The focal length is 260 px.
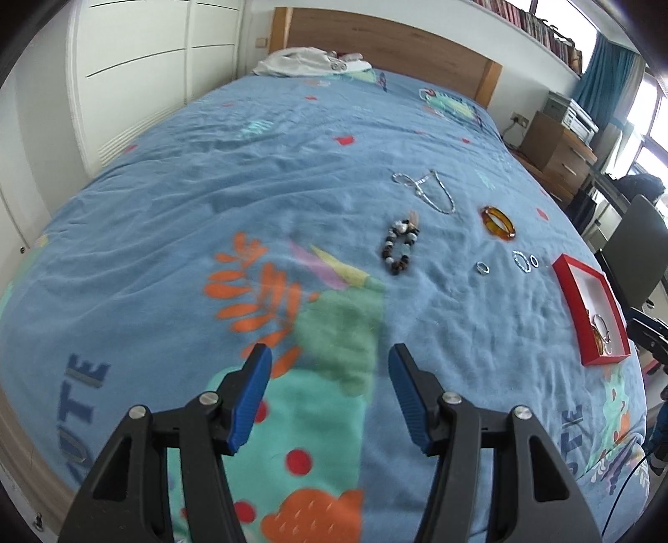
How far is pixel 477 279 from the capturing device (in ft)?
0.928

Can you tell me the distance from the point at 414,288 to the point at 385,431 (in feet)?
0.479

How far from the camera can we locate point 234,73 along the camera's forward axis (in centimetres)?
130.3

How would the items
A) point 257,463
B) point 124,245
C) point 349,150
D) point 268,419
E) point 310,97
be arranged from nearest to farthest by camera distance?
1. point 257,463
2. point 268,419
3. point 124,245
4. point 349,150
5. point 310,97

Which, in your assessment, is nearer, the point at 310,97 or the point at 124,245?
the point at 124,245

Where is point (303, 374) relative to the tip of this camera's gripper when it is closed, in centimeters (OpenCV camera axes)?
(-2.1, 3.9, 6.4)

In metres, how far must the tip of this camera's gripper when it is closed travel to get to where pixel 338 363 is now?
0.079

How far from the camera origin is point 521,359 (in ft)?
0.740

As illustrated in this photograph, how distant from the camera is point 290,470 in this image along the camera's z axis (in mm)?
149

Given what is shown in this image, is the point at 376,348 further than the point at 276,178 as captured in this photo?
No

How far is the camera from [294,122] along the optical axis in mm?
479

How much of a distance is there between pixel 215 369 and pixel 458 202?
0.416m

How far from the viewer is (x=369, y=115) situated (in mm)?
615

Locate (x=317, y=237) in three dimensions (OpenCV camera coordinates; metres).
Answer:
(-0.015, -0.047, 0.274)

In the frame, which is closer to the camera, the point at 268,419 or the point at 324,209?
the point at 268,419

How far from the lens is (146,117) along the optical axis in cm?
72.1

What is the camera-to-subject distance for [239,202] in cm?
29.1

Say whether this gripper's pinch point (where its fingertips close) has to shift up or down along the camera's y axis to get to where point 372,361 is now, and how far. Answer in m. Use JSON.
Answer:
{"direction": "down", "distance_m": 0.033}

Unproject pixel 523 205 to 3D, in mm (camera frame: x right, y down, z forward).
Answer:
(475, -187, 482)

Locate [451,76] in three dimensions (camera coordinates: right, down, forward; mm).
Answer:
(806, -1372, 1163)

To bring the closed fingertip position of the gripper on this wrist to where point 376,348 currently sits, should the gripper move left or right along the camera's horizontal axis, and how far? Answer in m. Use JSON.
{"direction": "right", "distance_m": 0.039}

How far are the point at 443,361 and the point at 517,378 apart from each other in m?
0.104

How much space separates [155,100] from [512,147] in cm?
234.8

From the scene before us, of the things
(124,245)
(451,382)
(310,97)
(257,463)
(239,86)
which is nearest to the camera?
(257,463)

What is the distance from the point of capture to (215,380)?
0.178 meters

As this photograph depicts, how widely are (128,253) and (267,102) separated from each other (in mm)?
586

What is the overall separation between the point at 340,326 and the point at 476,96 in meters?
1.950
